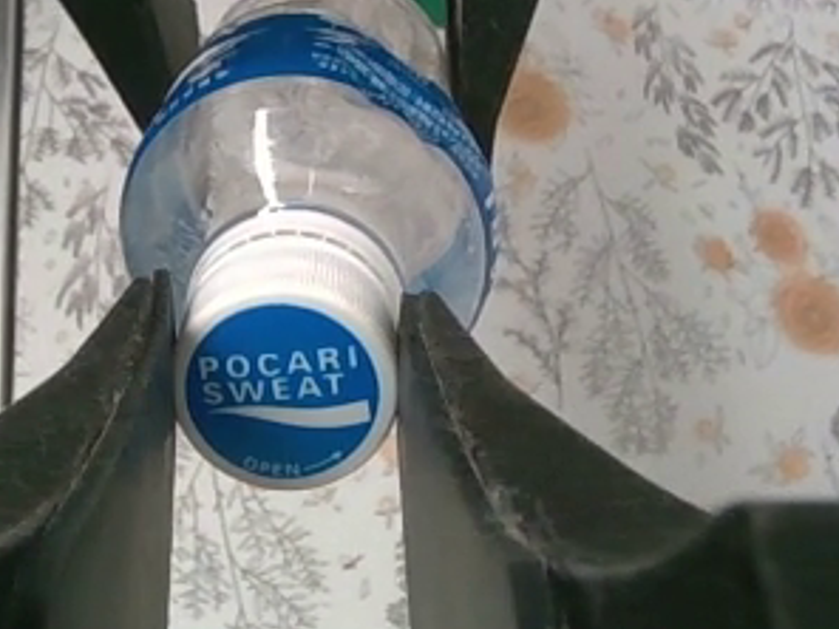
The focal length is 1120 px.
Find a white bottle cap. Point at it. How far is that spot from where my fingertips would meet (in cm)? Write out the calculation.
Where the fingertips would meet: at (295, 312), depth: about 14.9 cm
White bottle cap: at (287, 341), depth: about 13.7 cm
Forward = object depth - fingertip depth = 13.7 - 14.9 = -1.2 cm
Right of the fingertips: about -0.1 cm
Down from the fingertips: about 0.2 cm
Distance = sqrt(forward^2 + right^2 + down^2) = sqrt((-1.2)^2 + (-0.1)^2 + 0.2^2) = 1.2 cm
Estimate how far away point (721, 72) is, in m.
0.61
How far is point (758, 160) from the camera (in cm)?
58.2
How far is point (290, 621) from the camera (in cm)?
44.4
